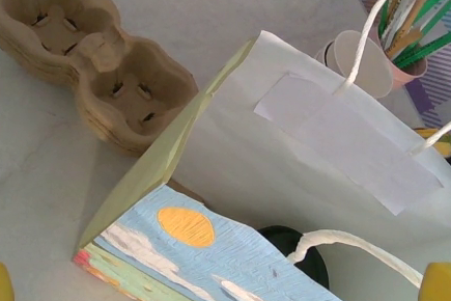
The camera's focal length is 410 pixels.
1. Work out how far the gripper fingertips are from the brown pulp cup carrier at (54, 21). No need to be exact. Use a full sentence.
The gap between the jaw tips and the brown pulp cup carrier at (54, 21) is about 41 cm.
